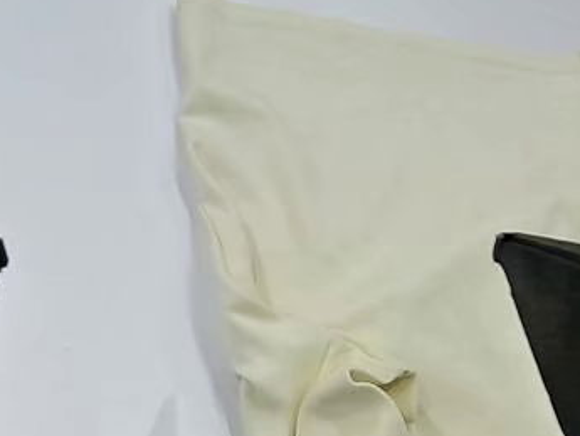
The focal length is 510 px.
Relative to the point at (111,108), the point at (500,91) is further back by 91 millimeters.
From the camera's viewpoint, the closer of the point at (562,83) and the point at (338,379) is the point at (338,379).
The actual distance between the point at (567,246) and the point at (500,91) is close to 317 millimeters.
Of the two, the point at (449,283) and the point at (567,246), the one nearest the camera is the point at (567,246).
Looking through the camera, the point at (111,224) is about 237 millimeters away.
